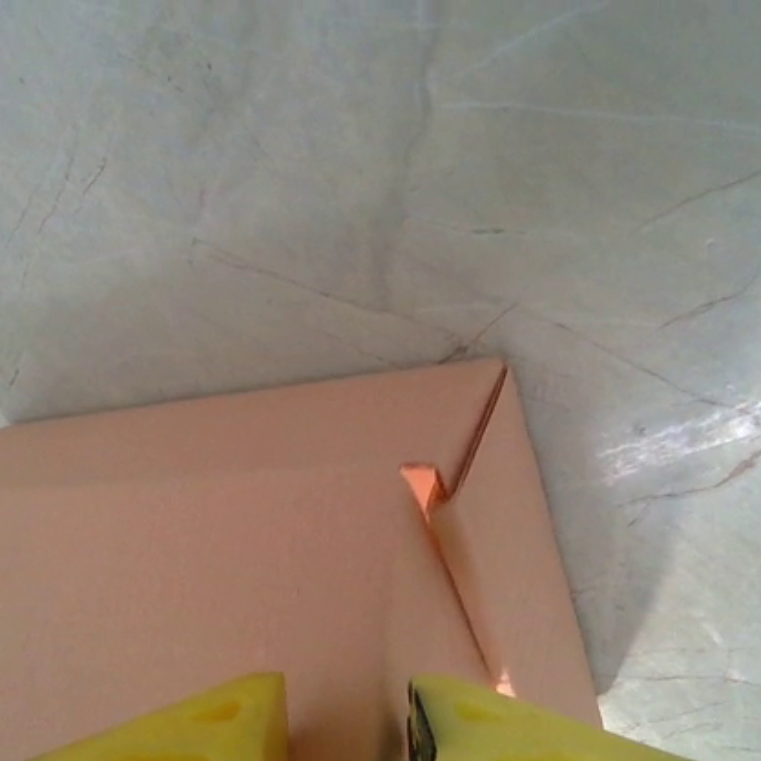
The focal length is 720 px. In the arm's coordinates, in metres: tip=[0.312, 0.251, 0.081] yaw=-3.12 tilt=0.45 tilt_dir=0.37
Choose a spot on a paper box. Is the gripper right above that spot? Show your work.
Paper box: at (345, 533)
Going straight down, the gripper lands at: (346, 710)
Gap right in the image ≈ -0.010 m
Gap up in the image ≈ 0.011 m
Image right, in the arm's axes = (cos(yaw), sin(yaw)) = (cos(-3.12), sin(-3.12)) = (-1.000, -0.022)
Image up, in the arm's axes = (-sin(yaw), cos(yaw)) = (0.022, -1.000)
Move = gap right × image right + gap up × image up = -0.010 × (-1.000, -0.022) + 0.011 × (0.022, -1.000) = (0.010, -0.011) m
New position = tip + move = (0.312, 0.251) + (0.010, -0.011) = (0.322, 0.240) m
Length of the move = √(0.010² + (-0.011)²) = 0.015 m
Lined up (within 0.02 m)? 0.015 < 0.02, so yes
